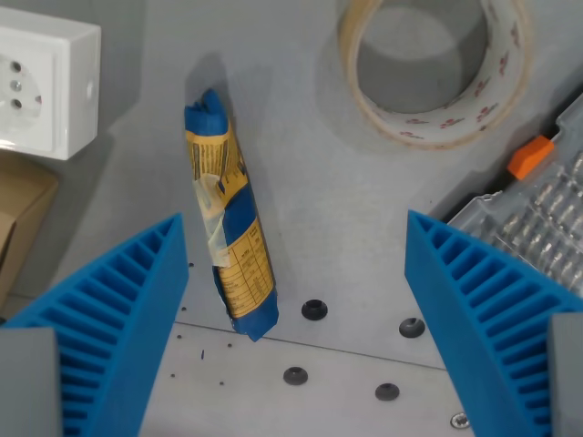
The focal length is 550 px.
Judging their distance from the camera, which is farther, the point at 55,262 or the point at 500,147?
the point at 55,262

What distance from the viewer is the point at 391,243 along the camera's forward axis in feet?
1.174

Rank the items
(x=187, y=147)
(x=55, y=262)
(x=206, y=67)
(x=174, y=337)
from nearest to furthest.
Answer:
(x=206, y=67)
(x=187, y=147)
(x=55, y=262)
(x=174, y=337)

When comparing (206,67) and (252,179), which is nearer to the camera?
(206,67)

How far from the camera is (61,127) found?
0.277 m

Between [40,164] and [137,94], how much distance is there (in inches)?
2.97

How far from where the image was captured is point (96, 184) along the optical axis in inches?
13.34

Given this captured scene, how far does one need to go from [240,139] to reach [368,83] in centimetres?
8.1

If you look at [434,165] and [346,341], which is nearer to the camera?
[434,165]

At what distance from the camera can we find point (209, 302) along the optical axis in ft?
1.242

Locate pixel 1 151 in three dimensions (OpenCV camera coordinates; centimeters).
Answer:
(-17.0, -4.2, 32.3)

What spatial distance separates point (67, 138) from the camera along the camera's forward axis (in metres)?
0.281

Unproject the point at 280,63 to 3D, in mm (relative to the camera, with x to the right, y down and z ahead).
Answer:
(-8, -89, 306)

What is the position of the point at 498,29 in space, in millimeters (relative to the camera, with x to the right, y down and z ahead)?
(104, -99, 283)

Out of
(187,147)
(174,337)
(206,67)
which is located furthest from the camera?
(174,337)

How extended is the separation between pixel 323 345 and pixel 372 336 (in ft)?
0.115

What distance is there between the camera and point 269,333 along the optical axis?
391 mm

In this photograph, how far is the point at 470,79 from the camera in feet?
1.021

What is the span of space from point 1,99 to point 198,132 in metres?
0.100

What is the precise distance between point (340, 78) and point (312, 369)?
21.2cm

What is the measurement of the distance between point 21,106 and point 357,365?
27.5 centimetres

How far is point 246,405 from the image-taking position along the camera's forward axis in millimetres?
421

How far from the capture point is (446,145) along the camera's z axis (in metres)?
0.275
